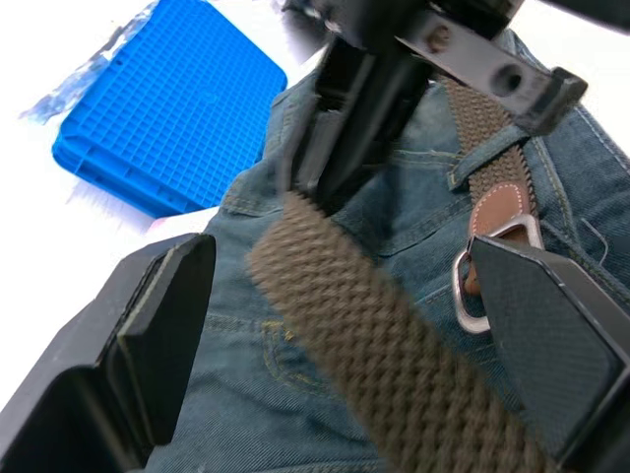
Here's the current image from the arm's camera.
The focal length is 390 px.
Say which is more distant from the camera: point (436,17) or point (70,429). Point (436,17) is more distant.
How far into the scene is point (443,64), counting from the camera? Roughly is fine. It's roughly 10 cm from the lens.
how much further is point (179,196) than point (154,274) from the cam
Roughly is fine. My estimate is 45 cm.
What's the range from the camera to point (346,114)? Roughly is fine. I'd say 13 cm.
